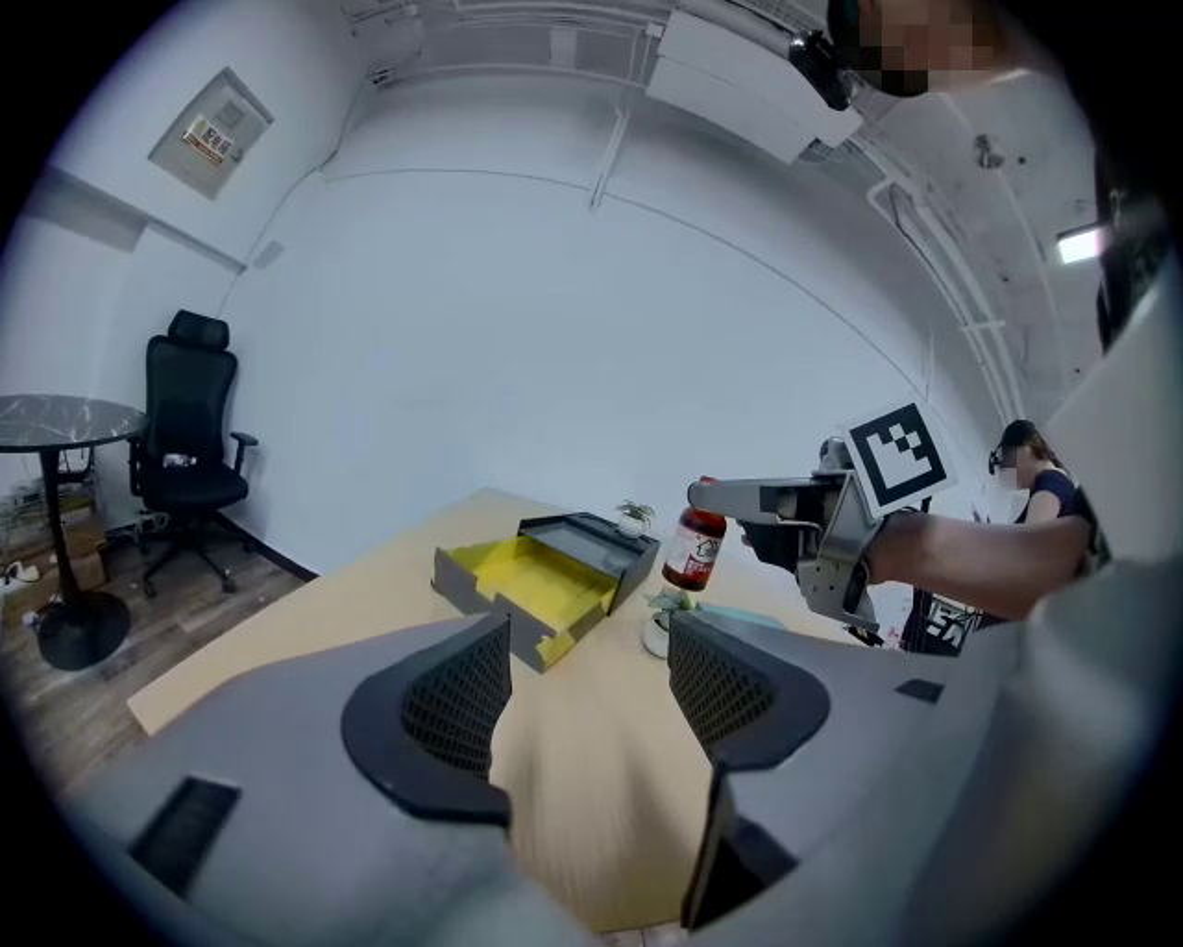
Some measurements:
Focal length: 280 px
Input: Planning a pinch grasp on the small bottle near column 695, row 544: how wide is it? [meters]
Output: Around 0.042 meters, I'd say.
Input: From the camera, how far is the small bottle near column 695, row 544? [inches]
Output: The small bottle near column 695, row 544 sits about 8.7 inches away.
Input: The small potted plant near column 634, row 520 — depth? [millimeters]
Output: 591 millimeters.
